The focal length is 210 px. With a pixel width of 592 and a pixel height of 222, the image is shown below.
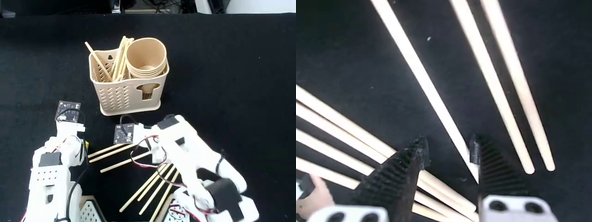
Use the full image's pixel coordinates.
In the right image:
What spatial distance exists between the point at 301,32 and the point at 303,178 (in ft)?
0.308

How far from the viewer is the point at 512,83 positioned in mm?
101

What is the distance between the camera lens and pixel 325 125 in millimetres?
118

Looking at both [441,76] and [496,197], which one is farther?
[441,76]

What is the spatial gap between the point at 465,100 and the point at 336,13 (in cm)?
7.0

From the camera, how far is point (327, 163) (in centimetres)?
13.3

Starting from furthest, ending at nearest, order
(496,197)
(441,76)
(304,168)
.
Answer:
(304,168) → (441,76) → (496,197)

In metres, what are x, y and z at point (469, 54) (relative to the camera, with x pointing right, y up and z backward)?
(0.010, 0.026, -0.095)

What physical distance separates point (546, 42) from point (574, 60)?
0.052 feet

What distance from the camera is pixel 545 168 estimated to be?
12.5 centimetres

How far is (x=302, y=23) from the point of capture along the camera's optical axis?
9.3 cm

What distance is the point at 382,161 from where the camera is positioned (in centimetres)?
12.8

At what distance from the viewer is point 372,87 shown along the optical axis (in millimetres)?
106

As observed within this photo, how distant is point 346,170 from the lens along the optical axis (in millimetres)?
135

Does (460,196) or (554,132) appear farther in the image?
(460,196)

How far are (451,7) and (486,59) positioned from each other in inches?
1.05

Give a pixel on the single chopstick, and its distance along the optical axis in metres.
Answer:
(421, 79), 0.102 metres

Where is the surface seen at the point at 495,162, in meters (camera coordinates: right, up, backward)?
(0.022, -0.024, -0.099)
